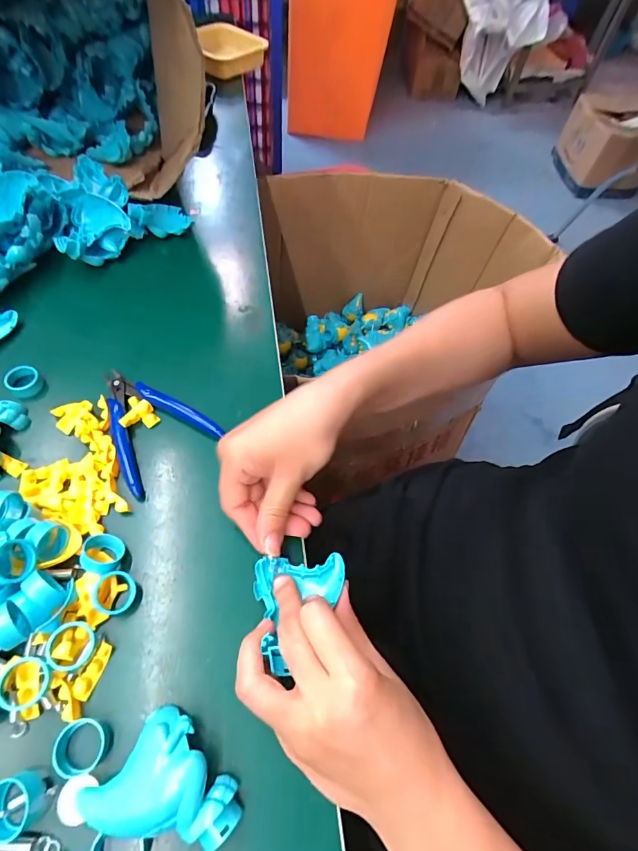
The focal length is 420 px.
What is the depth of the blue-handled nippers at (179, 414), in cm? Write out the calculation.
Edges: (112, 374), (142, 502)
Physical size ≈ 10.6 cm
Apparent size = √((142 − 112)² + (502 − 374)²) = 131 px
Distance = focal length × physical size / apparent size = 420 × 10.6 / 131 = 34.0 cm
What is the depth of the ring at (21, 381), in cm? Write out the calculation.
Edges: (3, 381), (44, 381)
Physical size ≈ 3.4 cm
Apparent size = 44 − 3 = 41 px
Distance = focal length × physical size / apparent size = 420 × 3.4 / 41 = 34.8 cm
